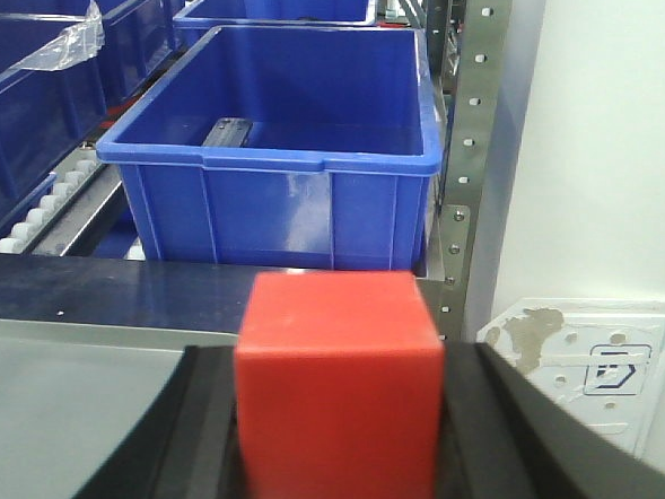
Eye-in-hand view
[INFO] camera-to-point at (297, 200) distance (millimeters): 585
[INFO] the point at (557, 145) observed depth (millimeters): 755
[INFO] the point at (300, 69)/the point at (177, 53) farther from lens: point at (177, 53)
